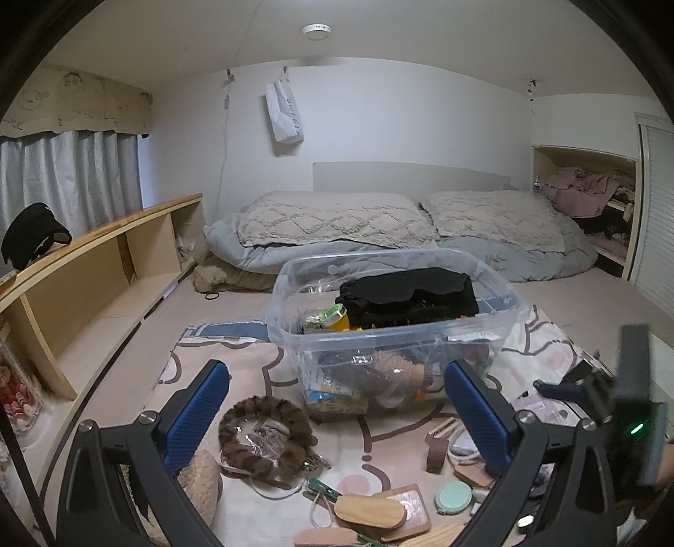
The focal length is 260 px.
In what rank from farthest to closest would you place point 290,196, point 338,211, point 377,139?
point 377,139 → point 290,196 → point 338,211

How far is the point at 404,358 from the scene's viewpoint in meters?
0.332

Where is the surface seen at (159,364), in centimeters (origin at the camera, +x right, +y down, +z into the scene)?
(-39.0, 17.1, 46.1)

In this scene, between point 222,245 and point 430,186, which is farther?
point 430,186

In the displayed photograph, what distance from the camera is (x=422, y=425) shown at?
14.16 inches

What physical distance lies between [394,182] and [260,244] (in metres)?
0.748

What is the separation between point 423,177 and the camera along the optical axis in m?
1.172

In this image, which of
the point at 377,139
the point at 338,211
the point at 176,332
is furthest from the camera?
the point at 377,139

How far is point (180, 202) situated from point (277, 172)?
1.535 feet

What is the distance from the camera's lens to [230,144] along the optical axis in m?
1.020

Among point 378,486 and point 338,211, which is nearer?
point 378,486

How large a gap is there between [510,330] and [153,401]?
24.33 inches

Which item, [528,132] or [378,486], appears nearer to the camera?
[378,486]

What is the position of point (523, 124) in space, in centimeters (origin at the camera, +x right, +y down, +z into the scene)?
(118.2, -102.5, 104.1)

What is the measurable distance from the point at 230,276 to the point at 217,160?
66.1cm

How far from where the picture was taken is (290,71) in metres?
0.888

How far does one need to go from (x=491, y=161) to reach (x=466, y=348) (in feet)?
4.467

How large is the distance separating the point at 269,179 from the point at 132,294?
0.794 metres

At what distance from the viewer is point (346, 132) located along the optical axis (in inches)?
41.73

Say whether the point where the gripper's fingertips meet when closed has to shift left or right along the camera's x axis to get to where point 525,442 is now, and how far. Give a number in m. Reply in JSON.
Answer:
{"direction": "right", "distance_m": 0.057}

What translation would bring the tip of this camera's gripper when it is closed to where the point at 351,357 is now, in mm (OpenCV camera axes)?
(23, 57, 199)

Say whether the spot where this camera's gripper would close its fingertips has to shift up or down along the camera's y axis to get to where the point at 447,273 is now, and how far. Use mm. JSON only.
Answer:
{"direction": "up", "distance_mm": 64}

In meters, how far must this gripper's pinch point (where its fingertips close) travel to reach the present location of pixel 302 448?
0.249

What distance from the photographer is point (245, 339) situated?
0.552 metres

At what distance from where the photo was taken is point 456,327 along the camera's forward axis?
0.925ft

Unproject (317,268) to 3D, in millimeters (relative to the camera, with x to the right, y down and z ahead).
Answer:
(-33, -38, 504)

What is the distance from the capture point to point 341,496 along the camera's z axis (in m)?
0.242
